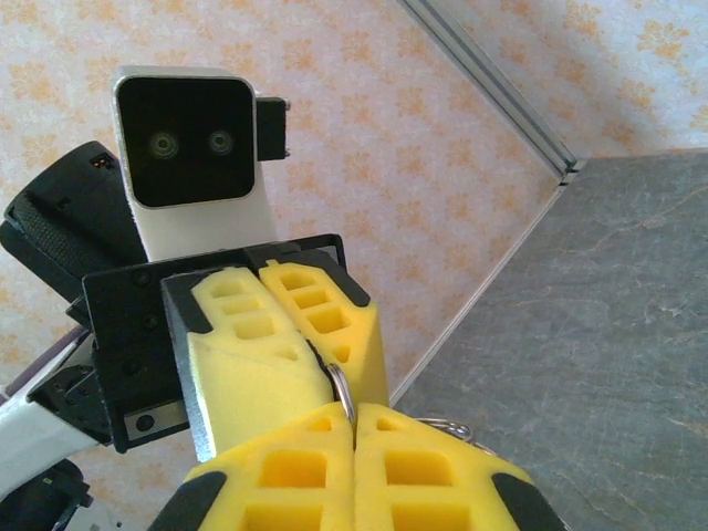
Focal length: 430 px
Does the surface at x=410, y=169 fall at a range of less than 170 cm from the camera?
Yep.

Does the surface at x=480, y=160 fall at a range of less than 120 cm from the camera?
Yep.

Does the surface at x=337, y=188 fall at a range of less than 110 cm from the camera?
Yep.

